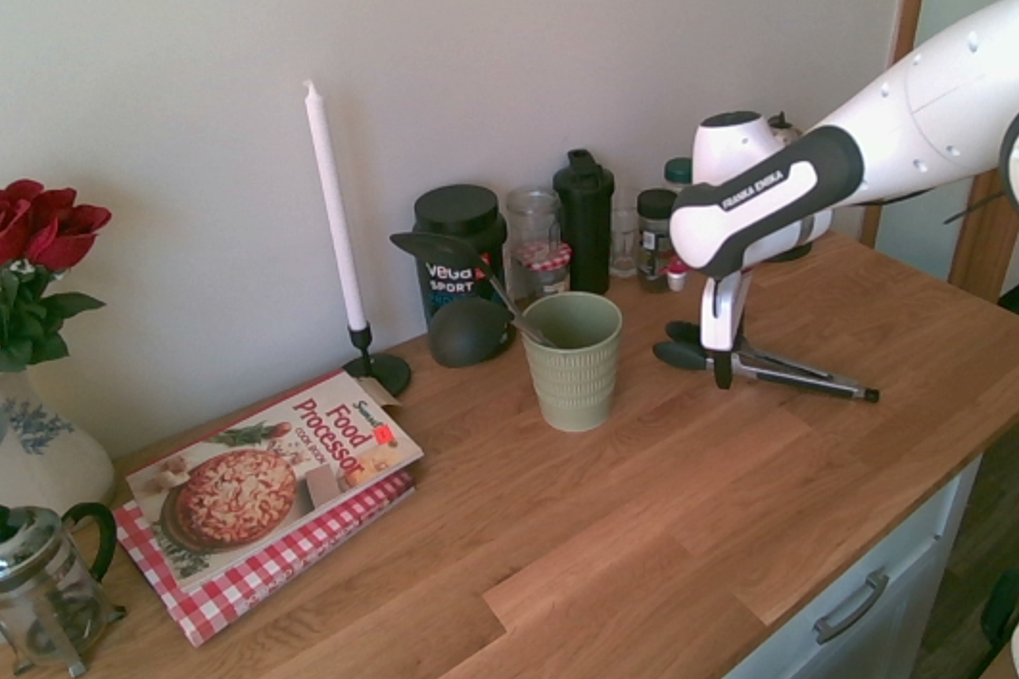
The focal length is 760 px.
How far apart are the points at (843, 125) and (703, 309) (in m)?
0.32
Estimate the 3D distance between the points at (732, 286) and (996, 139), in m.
0.38
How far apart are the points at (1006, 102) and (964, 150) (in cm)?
5.1
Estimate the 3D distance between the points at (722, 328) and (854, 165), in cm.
32.0
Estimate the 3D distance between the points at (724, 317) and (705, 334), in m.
0.03
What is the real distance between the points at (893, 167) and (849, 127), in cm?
4.6
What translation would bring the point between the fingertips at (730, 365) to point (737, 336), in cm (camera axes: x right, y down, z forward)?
1.4, -3.6, 2.2
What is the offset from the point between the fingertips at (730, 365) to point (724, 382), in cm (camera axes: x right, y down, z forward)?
-1.5, 1.6, -4.4
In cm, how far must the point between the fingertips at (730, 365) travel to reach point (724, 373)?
5.9
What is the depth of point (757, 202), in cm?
67.5
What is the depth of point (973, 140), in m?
0.53
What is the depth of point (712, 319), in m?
0.87
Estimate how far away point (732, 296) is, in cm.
86.3
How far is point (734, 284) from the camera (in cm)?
87.3
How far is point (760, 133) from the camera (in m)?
0.81
